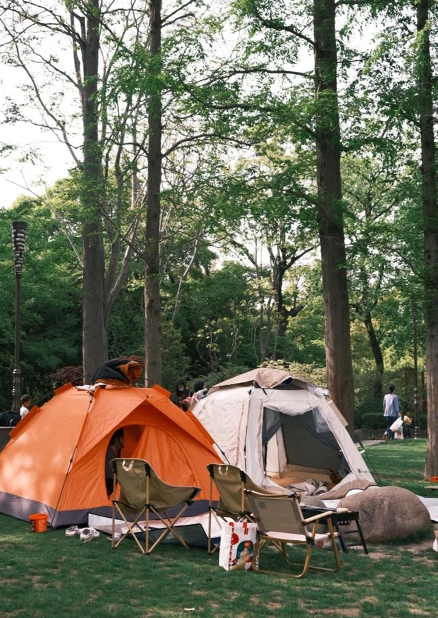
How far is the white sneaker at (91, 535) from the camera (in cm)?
850.8
